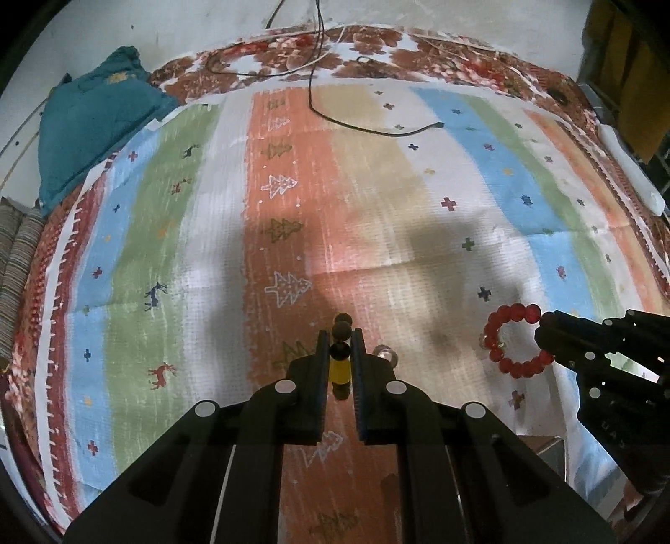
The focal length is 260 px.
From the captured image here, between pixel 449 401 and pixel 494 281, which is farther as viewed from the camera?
pixel 494 281

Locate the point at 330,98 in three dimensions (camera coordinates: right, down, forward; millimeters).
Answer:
(-15, -309, 372)

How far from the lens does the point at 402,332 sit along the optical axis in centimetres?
21.5

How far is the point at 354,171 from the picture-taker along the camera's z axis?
0.962 feet

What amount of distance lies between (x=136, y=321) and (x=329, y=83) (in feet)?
1.68

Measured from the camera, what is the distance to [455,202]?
10.85 inches

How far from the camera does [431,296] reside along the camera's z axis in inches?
9.01

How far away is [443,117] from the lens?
0.36m

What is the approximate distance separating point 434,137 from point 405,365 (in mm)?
326

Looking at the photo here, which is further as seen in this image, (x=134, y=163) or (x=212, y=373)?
(x=134, y=163)

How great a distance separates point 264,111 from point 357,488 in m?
0.50

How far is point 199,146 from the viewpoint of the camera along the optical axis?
317 millimetres

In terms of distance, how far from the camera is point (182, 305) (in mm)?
213

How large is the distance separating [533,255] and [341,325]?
26.7 cm

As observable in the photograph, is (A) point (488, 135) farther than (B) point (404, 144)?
Yes

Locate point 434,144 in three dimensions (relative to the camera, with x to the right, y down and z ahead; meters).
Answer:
(0.139, -0.193, 0.325)

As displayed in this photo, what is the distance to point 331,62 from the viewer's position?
1.485 ft

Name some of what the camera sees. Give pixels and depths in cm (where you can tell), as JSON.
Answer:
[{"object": "striped cloth", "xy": [168, 234], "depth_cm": 24.7}, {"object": "black cable", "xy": [355, 127]}, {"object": "yellow-and-dark beaded bracelet", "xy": [340, 368]}, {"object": "teal cloth", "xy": [92, 130]}]
